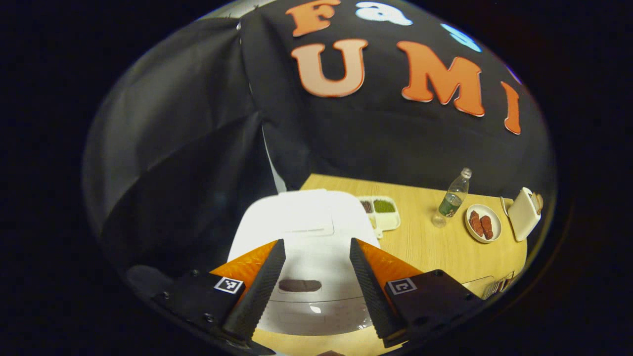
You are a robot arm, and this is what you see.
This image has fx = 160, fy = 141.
<question>Relative to the camera, is the spot at 388,114 farther off than the spot at 267,115?</question>
<answer>No.</answer>
<question>Relative to the camera, is the spot at 316,77 farther off than the spot at 246,134?</question>
<answer>No.</answer>
<question>Relative to the camera, is the spot at 397,261 farther off than the spot at 212,235?</question>
<answer>No.</answer>
<question>How far from the camera would you say the spot at 383,82 is?</question>
<answer>0.412 metres.</answer>
<question>Please estimate how far the spot at 383,82 lies from the spot at 246,134.</question>
<answer>0.680 metres.</answer>
